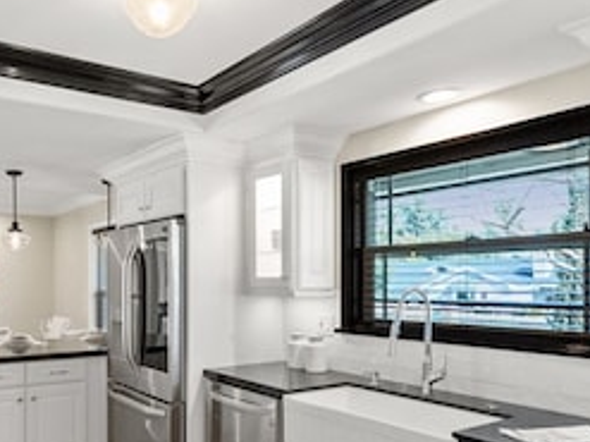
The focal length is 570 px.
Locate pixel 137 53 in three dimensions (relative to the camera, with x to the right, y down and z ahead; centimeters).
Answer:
(-77, -79, 270)

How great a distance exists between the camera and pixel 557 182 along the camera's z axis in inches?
110

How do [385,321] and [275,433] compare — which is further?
[385,321]

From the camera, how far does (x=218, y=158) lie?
3.55m

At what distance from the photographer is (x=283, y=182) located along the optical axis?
343 cm

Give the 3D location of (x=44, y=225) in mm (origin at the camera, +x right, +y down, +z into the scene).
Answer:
(-3523, 62, 7443)

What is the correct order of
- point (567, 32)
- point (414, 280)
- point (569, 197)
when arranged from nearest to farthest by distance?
point (567, 32), point (569, 197), point (414, 280)

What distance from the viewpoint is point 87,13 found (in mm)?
2265

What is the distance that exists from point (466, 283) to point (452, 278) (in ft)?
0.25

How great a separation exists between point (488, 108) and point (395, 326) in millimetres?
1096

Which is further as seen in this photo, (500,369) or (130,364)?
(130,364)

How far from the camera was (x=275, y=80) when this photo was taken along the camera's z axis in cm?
287

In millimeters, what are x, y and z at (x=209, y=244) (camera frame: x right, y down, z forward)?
(-553, 155, 3460)

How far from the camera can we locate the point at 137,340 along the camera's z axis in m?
3.57

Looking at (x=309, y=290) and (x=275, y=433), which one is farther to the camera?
(x=309, y=290)

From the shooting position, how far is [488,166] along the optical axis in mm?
3030

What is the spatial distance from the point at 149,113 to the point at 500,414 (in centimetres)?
223

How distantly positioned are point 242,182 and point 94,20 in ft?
5.09

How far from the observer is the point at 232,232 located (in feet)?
11.8

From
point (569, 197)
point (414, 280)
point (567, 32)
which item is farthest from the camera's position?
point (414, 280)

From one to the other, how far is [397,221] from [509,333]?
2.82 ft

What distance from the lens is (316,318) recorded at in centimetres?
355

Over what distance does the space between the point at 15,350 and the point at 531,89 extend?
3.53 m
